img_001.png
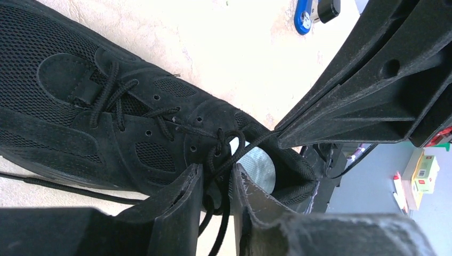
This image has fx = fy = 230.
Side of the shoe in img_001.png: left.
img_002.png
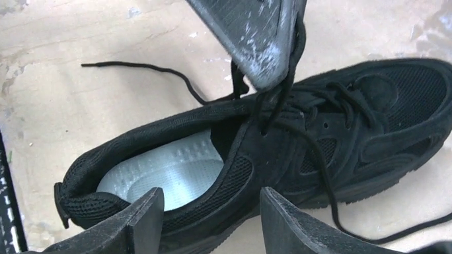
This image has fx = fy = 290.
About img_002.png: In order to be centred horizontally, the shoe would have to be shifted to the left.
